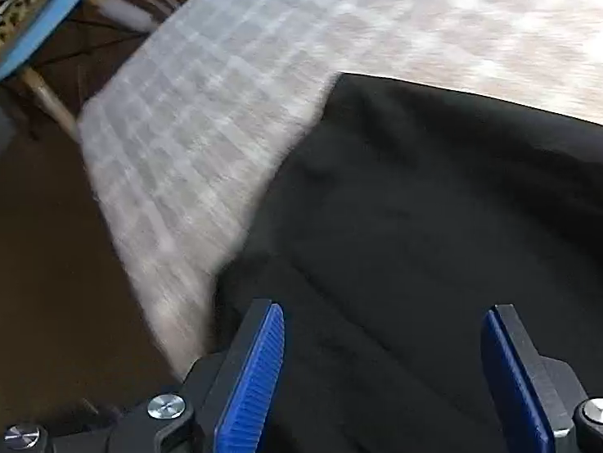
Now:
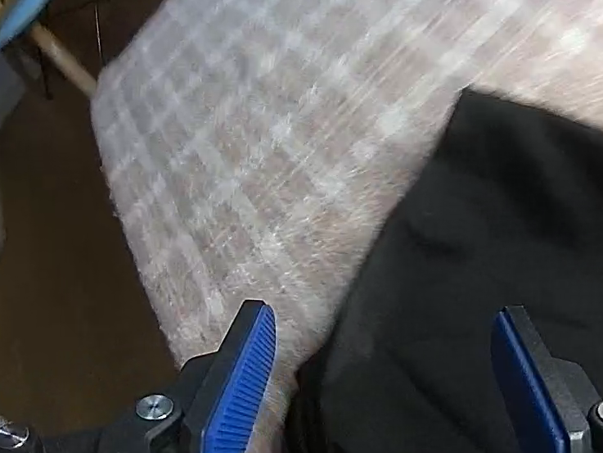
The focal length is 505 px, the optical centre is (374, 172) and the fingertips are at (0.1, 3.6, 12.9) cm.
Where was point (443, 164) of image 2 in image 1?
[327, 125]
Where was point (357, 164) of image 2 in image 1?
[271, 136]
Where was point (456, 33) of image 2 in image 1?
[347, 46]
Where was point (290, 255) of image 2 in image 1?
[223, 203]
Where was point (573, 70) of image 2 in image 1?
[422, 59]
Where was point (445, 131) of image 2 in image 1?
[327, 102]
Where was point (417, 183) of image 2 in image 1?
[306, 137]
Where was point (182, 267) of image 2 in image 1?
[147, 226]
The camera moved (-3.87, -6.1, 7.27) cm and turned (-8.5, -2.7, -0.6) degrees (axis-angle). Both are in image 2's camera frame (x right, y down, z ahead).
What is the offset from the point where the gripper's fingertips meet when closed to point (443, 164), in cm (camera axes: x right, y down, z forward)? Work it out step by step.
Match in image 1: (327, 125)
Lens distortion: small
Corrected for the turn = (327, 125) rotated by (8.5, 2.7, 0.6) degrees = (351, 48)
Disparity in y = 48 - 164 = -116 px
Pixels from centre = 48 - 172 = -124 px
Depth = (focal length * move down - pixels from centre * move ahead) / disparity = (505 * (-6.1) - (-124) * 7.27) / (-116) = (-3080.5 - (-901.48)) / (-116) = -2179.02 / (-116) = 18.8 cm
Right of the camera = (x - centre x) * depth / focal length = (443 - 374) * 18.8 / 505 = 2.6 cm
Down from the camera = (y - centre y) * depth / focal length = (164 - 172) * 18.8 / 505 = -0.3 cm
From the fingertips = (right, down, depth) - fingertips = (2.6, -0.3, 18.8) - (0.1, 3.6, 12.9) = (2.5, -3.9, 5.9) cm
Would closing now pinch that exact spot? no
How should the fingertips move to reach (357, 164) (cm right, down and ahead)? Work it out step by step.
Match in image 1: (271, 136)
Lens distortion: small
Corrected for the turn = (271, 136) rotated by (8.5, 2.7, 0.6) degrees = (294, 59)
Disparity in y = 59 - 164 = -105 px
Pixels from centre = 59 - 172 = -113 px
Depth = (focal length * move down - pixels from centre * move ahead) / disparity = (505 * (-6.1) - (-113) * 7.27) / (-105) = (-3080.5 - (-821.51)) / (-105) = -2258.99 / (-105) = 21.5 cm
Right of the camera = (x - centre x) * depth / focal length = (357 - 374) * 21.5 / 505 = -0.7 cm
Down from the camera = (y - centre y) * depth / focal length = (164 - 172) * 21.5 / 505 = -0.3 cm
From the fingertips = (right, down, depth) - fingertips = (-0.7, -0.3, 21.5) - (0.1, 3.6, 12.9) = (-0.8, -3.9, 8.6) cm
Would closing now pinch that exact spot? no
